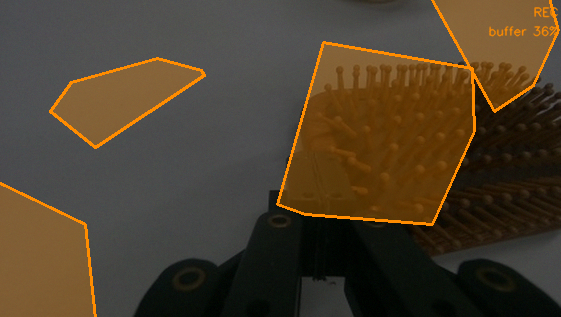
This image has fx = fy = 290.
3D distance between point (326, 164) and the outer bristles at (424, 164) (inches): 1.6
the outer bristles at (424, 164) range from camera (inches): 4.2
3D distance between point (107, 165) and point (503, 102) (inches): 6.5
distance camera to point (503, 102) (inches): 4.7
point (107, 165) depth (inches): 4.6
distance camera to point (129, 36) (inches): 6.2
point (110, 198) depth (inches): 4.3
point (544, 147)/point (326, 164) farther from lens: point (544, 147)
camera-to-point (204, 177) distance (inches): 4.7
